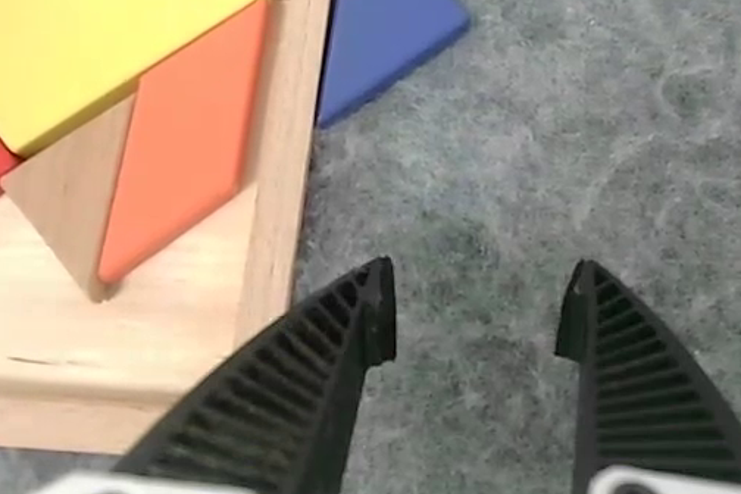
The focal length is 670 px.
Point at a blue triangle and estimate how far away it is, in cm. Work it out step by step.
Location: (381, 6)
Edges: (333, 5), (468, 26)
Apparent size = √((468 − 333)² + (26 − 5)²) = 137 px
Physical size ≈ 3.5 cm
Distance = focal length × physical size / apparent size = 670 × 3.5 / 137 = 17.1 cm
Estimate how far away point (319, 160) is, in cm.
16.7
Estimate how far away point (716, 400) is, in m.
0.090
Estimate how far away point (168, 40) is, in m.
0.160
